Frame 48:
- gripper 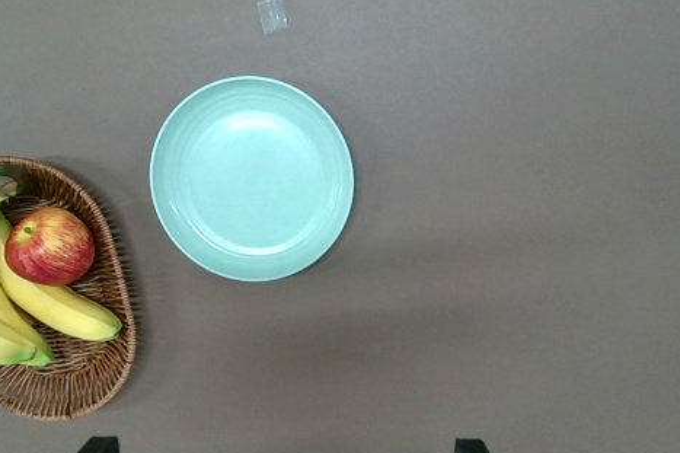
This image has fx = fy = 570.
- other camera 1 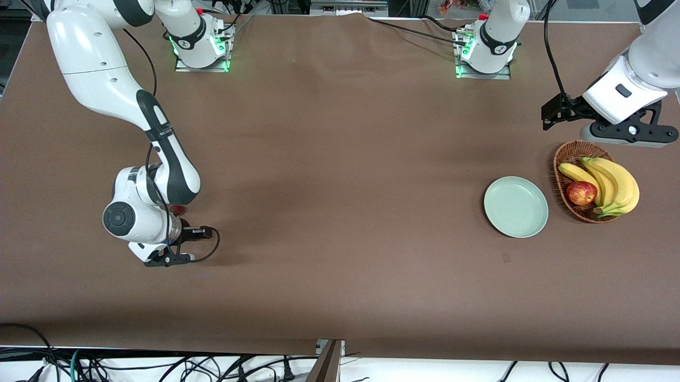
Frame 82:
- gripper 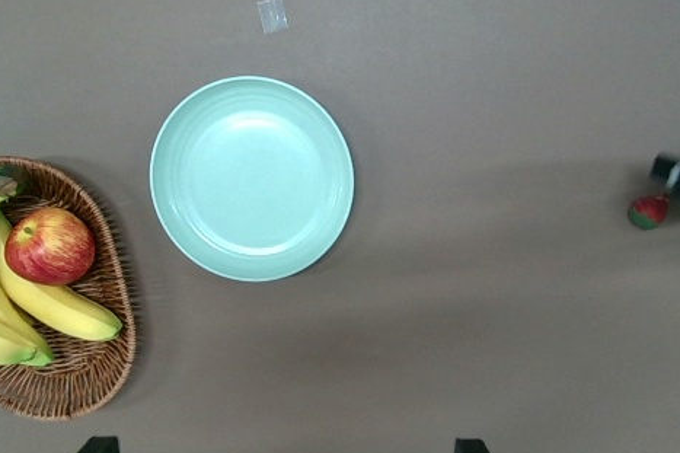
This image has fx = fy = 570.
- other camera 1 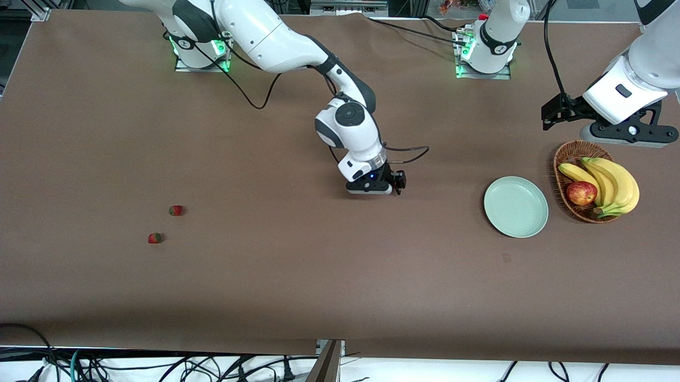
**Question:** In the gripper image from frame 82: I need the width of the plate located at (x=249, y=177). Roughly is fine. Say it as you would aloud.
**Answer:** Twenty centimetres

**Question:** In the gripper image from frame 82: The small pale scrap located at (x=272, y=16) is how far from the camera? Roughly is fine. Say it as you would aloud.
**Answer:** Fifty-three centimetres

